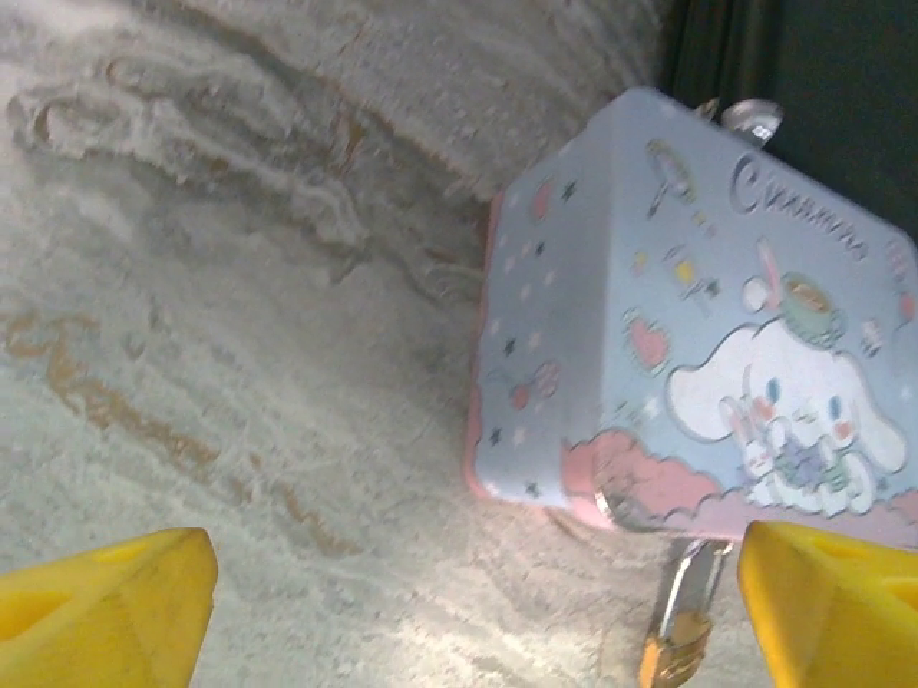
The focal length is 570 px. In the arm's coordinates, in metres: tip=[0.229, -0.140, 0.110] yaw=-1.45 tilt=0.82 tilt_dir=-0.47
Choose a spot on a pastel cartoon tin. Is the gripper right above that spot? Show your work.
Pastel cartoon tin: at (703, 330)
Spot straight below the gripper: (315, 511)
Offset right in the image ≈ 0.091 m
Offset up in the image ≈ 0.053 m
Image right, in the arm's axes = (cos(yaw), sin(yaw)) = (cos(-1.45), sin(-1.45)) = (0.121, -0.993)
Image up, in the arm's axes = (-sin(yaw), cos(yaw)) = (0.993, 0.121)
Move = offset right × image right + offset up × image up = 0.091 × (0.121, -0.993) + 0.053 × (0.993, 0.121) = (0.064, -0.084) m
New position = tip + move = (0.229, -0.140) + (0.064, -0.084) = (0.293, -0.224) m
Distance to move = √(0.064² + (-0.084)²) = 0.106 m
Lined up (within 0.02 m)? 0.106 ≥ 0.02, so no
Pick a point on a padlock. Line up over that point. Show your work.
Padlock: at (677, 652)
Spot straight below the gripper: (315, 511)
Offset right in the image ≈ 0.135 m
Offset up in the image ≈ -0.057 m
Image right, in the arm's axes = (cos(yaw), sin(yaw)) = (cos(-1.45), sin(-1.45)) = (0.121, -0.993)
Image up, in the arm's axes = (-sin(yaw), cos(yaw)) = (0.993, 0.121)
Move = offset right × image right + offset up × image up = 0.135 × (0.121, -0.993) + (-0.057) × (0.993, 0.121) = (-0.040, -0.141) m
New position = tip + move = (0.229, -0.140) + (-0.040, -0.141) = (0.189, -0.281) m
Distance to move = √((-0.040)² + (-0.141)²) = 0.147 m
Already lined up (within 0.02 m)? 0.147 ≥ 0.02, so no
